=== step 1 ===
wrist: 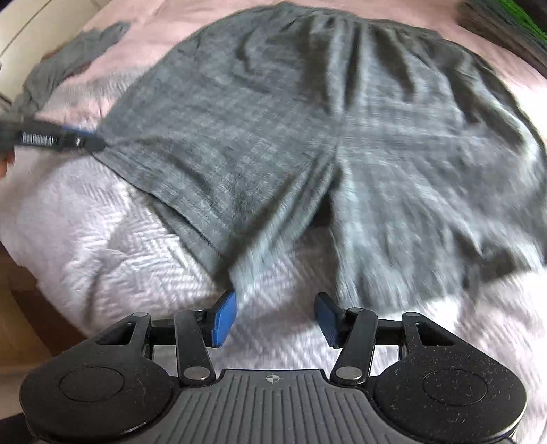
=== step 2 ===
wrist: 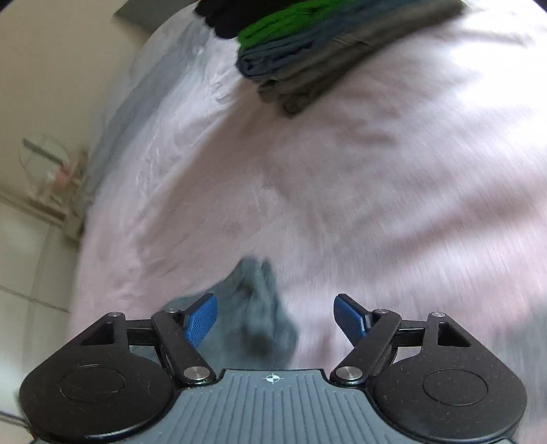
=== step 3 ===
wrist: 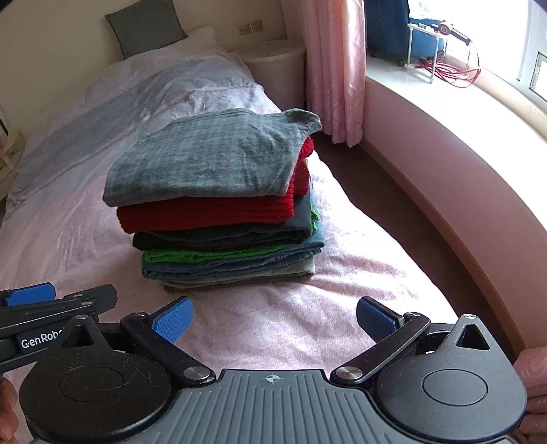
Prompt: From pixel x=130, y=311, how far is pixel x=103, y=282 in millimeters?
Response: 122

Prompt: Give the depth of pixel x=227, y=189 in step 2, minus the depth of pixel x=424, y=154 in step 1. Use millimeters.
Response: 149

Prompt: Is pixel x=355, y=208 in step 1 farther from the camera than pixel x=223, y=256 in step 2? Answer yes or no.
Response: no

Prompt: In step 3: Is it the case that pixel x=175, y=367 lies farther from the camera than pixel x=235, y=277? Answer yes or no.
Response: no

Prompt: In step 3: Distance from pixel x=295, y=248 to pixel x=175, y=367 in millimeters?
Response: 350

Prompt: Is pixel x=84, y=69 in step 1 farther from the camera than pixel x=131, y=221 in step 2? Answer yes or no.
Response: no

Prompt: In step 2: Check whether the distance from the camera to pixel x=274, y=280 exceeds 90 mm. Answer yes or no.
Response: yes

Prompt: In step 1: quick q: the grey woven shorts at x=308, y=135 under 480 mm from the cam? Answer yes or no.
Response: yes

